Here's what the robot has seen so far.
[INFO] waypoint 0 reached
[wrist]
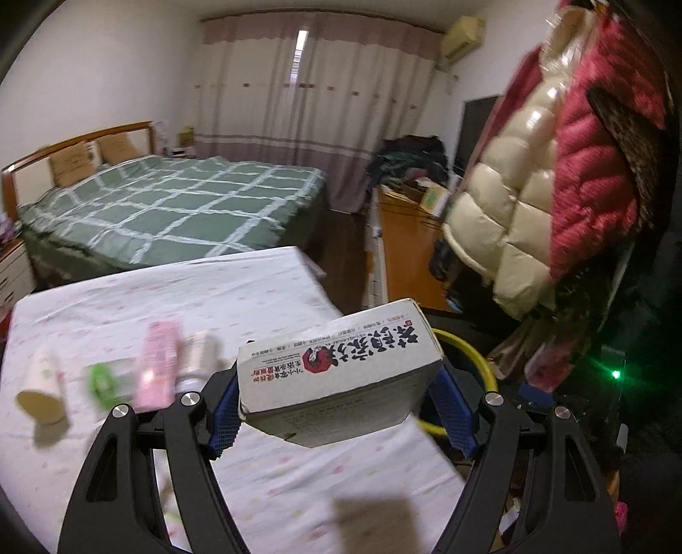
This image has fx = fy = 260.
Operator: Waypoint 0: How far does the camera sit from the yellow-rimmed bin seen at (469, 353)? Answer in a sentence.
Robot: From the lens, the yellow-rimmed bin seen at (469, 353) is about 47 cm away.
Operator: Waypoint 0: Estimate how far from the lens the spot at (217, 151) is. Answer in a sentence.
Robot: Measured from the camera, the spot at (217, 151) is 276 cm away.
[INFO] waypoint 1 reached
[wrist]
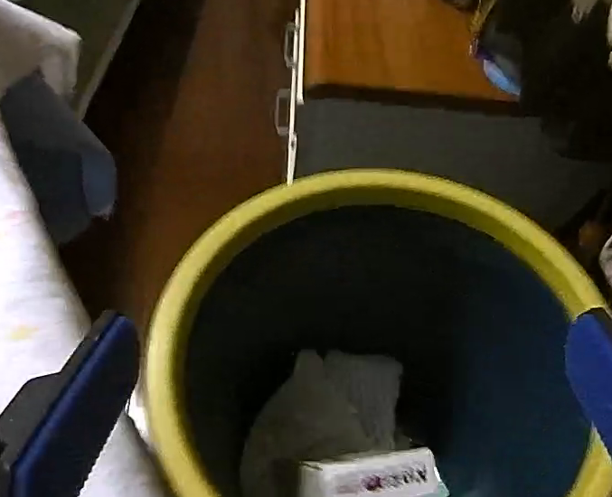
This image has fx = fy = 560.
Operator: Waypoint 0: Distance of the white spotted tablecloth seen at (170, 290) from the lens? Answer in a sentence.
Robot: Measured from the camera, the white spotted tablecloth seen at (170, 290) is 37 cm away.
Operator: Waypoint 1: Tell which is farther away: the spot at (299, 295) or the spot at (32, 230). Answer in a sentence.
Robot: Between the spot at (32, 230) and the spot at (299, 295), the one that lies farther from the camera is the spot at (299, 295).
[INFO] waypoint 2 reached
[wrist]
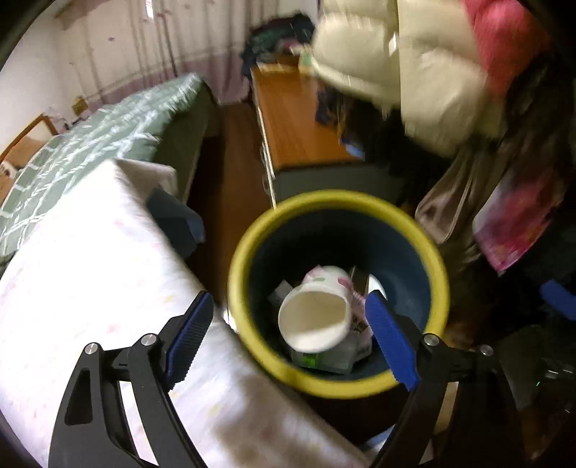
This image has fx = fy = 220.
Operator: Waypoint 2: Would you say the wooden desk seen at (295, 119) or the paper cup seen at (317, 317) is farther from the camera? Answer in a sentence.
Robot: Comparing the wooden desk seen at (295, 119) with the paper cup seen at (317, 317), the object at greater depth is the wooden desk.
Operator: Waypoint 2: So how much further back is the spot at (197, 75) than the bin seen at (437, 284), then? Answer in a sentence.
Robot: The additional distance from the camera to the spot at (197, 75), beyond the bin seen at (437, 284), is 126 cm.
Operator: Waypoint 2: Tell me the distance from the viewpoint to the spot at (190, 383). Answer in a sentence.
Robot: Looking through the camera, the spot at (190, 383) is about 11 cm away.
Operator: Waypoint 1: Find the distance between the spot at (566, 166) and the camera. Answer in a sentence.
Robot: Measured from the camera, the spot at (566, 166) is 64 cm away.
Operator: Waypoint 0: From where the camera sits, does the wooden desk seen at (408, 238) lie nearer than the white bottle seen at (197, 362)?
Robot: Nope
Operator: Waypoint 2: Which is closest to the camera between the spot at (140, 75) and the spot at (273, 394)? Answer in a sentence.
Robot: Out of the spot at (140, 75) and the spot at (273, 394), closest to the camera is the spot at (273, 394).
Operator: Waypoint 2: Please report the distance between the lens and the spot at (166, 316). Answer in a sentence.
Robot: Looking through the camera, the spot at (166, 316) is about 14 cm away.
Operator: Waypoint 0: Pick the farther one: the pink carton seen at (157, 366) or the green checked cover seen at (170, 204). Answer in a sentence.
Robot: Of the pink carton seen at (157, 366) and the green checked cover seen at (170, 204), the camera is farther from the green checked cover.
